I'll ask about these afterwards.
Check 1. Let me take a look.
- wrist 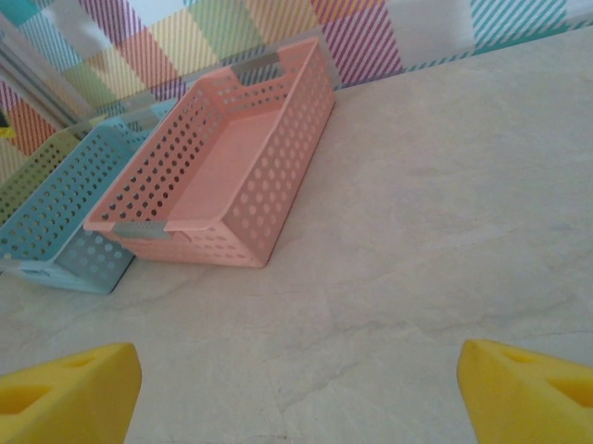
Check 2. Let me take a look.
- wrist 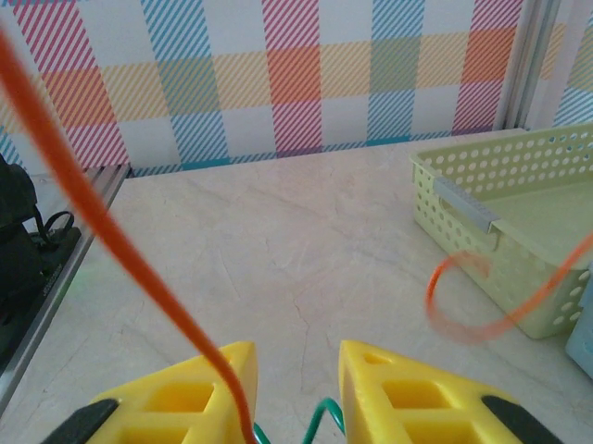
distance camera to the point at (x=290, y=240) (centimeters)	41.9
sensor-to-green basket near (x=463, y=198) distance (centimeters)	30.9
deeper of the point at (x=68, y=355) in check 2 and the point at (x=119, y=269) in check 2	point at (x=119, y=269) in check 2
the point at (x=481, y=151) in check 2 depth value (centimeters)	41.3
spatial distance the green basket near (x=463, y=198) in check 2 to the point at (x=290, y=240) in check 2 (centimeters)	18.9
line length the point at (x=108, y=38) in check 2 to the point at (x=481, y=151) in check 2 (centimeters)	54.0
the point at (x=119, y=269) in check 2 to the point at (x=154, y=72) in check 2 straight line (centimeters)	34.0
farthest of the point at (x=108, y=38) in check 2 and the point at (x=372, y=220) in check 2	point at (x=108, y=38) in check 2
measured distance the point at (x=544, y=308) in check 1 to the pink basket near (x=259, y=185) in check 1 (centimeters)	23.1
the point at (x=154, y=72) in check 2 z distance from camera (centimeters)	57.2
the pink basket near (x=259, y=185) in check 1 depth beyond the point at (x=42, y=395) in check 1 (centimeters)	26.1
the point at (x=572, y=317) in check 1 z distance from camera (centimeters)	21.2
